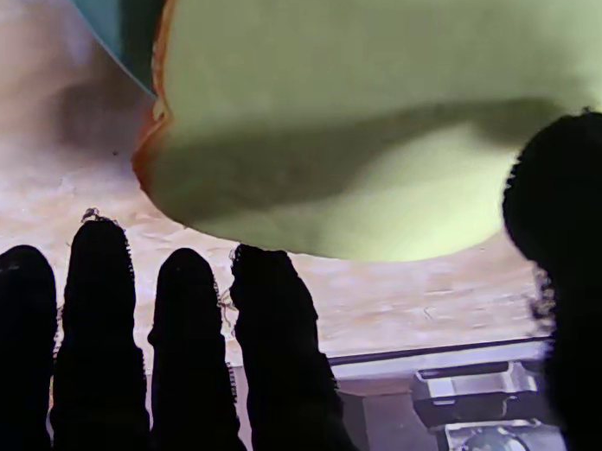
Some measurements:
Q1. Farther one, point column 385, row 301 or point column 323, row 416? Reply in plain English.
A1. Looks like point column 385, row 301.

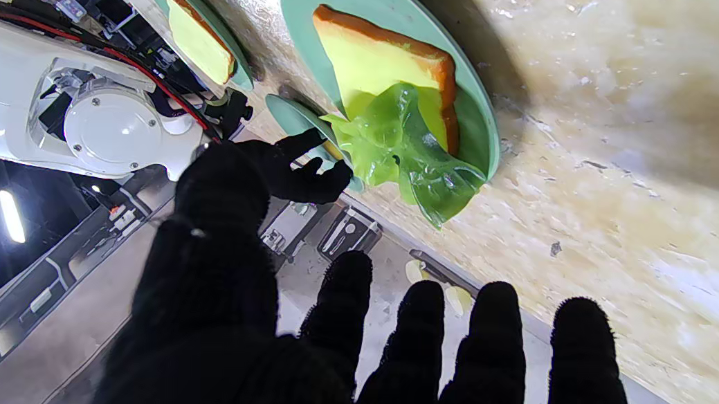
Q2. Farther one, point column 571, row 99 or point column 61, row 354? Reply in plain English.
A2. Looks like point column 61, row 354.

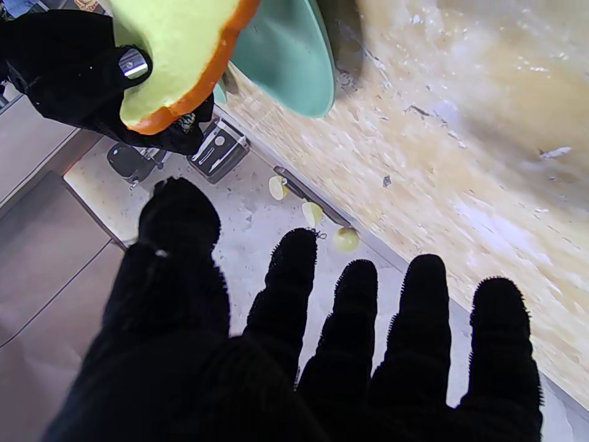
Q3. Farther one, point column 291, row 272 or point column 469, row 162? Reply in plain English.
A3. Looks like point column 469, row 162.

